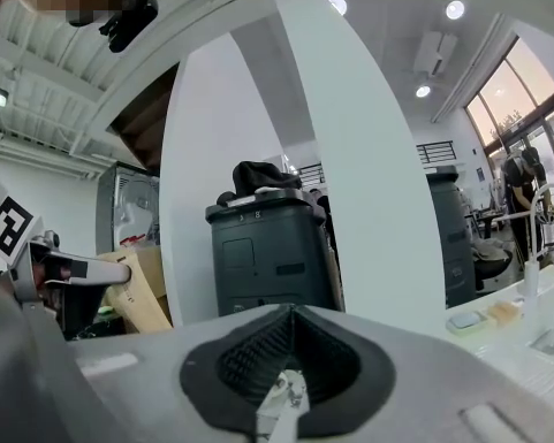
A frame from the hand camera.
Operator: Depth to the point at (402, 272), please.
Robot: Close to 0.3 m.
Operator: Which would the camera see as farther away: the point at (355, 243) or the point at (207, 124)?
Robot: The point at (207, 124), I'd say.
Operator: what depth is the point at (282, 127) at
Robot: 5.5 m from the camera.
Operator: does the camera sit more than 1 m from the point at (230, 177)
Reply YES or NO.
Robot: YES
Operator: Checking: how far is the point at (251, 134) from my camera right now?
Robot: Approximately 2.0 m.
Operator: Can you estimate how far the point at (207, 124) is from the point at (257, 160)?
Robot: 0.9 m
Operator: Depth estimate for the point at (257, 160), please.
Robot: I'd estimate 2.1 m.
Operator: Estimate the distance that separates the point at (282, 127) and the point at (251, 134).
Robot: Estimated: 4.1 m.
